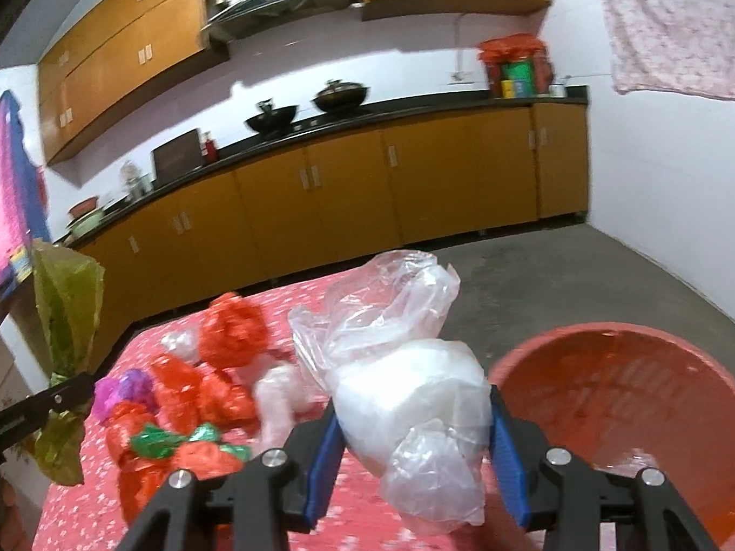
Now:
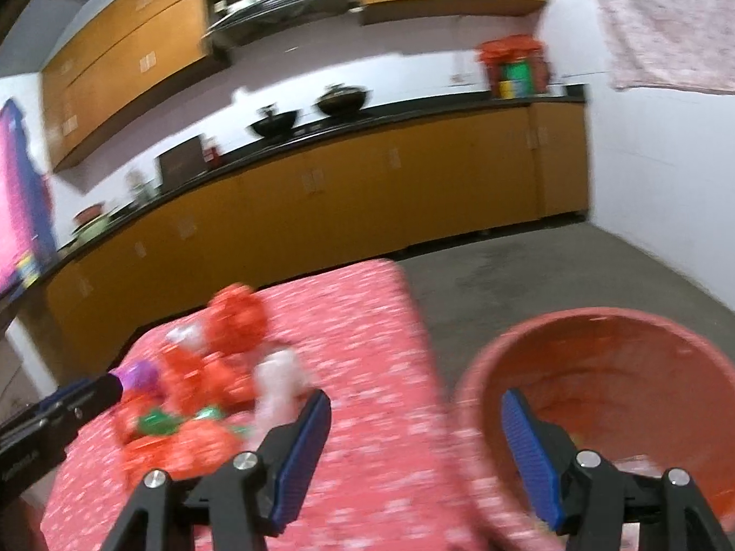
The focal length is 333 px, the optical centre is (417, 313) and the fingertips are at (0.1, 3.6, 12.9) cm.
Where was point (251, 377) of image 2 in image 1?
[249, 394]
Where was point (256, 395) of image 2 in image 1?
[253, 413]
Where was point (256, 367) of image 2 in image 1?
[253, 383]
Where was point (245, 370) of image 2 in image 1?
[242, 386]
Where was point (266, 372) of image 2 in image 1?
[263, 389]
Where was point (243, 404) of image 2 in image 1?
[241, 422]
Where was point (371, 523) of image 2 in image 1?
out of view
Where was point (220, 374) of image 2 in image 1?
[215, 389]
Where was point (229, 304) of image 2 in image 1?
[224, 316]
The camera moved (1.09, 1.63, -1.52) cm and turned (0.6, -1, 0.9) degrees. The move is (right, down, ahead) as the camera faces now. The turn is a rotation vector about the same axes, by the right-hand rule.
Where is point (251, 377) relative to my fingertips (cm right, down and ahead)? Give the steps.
In image 1: (249, 394)
Lens distortion: noticeable, but triangulation still works here
Corrected for the turn = (249, 394) rotated by (-0.6, 1, -0.9) degrees = (257, 400)
Shift in y = 400 - 377 = 23 px
Pixels from centre = 400 - 313 = 87 px
Depth = (focal length · move down - pixels from centre · move ahead) / shift = (333 · 1.63 - 87 · (-1.52)) / 23 = (542.79 - (-132.24)) / 23 = 675.03 / 23 = 29.3 cm
Right of the camera ≈ -16.2 cm
Down from the camera ≈ 6.3 cm
Offset = (right, down, depth) - fingertips = (-16.2, 6.3, 29.3) - (0.1, 3.6, 12.9) = (-16.3, 2.7, 16.4) cm
Between the fingers? no
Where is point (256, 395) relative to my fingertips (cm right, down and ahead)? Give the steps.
In image 1: (253, 413)
Lens distortion: too large to triangulate
Depth ≈ 27.0 cm
Right of the camera ≈ -14.6 cm
Down from the camera ≈ 7.5 cm
Offset = (right, down, depth) - fingertips = (-14.6, 7.5, 27.0) - (0.1, 3.6, 12.9) = (-14.7, 3.9, 14.1) cm
Between the fingers? no
